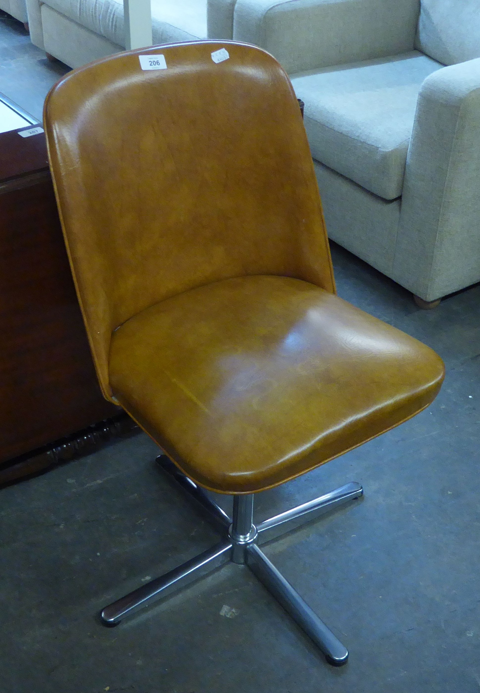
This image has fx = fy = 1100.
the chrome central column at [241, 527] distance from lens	1.773 m
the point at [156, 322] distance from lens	1.672 m
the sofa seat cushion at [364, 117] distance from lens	2.384 m
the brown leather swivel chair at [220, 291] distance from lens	1.741 m
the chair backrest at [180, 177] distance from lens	1.643 m
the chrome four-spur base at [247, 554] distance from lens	1.814 m
